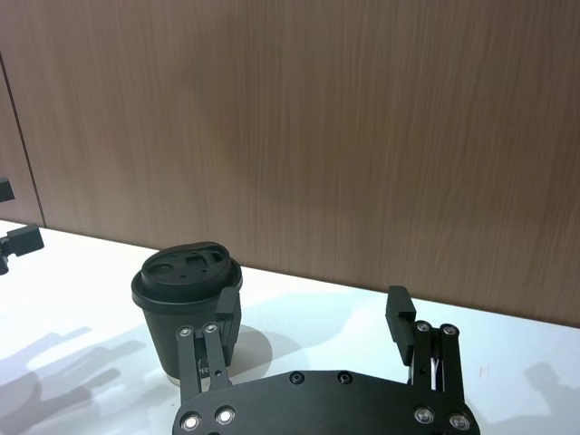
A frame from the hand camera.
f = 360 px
How much distance separates the camera from the cup located at (177, 300)? I need it in mm. -> 265
Tell me if the point at (299, 388) is farther away than the point at (59, 270). Write 1 for yes and 0 for no. -> 0
Distance of the point at (470, 102) from the lens? I need it in mm. -> 344
Of the point at (33, 415) and the point at (153, 75), which sits deeper in the scene? -> point at (153, 75)
How far off is the point at (396, 310) from whoever took this picture? I need it in mm. -> 159
Could you work out the distance between the cup located at (177, 300) and the point at (396, 310)? I need it in mm. -> 171
Based on this photo, what's the distance between the point at (33, 415) and the point at (299, 388)? I need it in mm. -> 295
